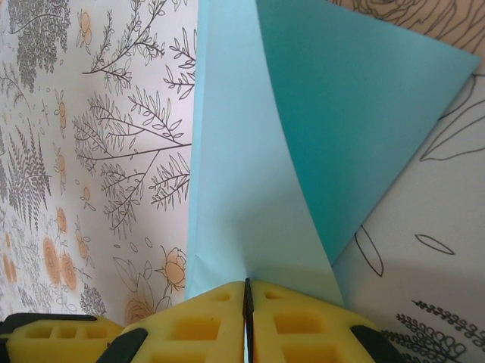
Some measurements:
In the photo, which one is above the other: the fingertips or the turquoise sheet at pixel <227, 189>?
The turquoise sheet at pixel <227, 189> appears above the fingertips in the photo.

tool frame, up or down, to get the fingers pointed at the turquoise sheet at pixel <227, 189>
Go up.

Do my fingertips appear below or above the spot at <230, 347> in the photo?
The fingertips appear above the spot at <230, 347> in the photo.

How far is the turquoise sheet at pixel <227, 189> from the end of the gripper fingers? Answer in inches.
That's about 1.3 inches.

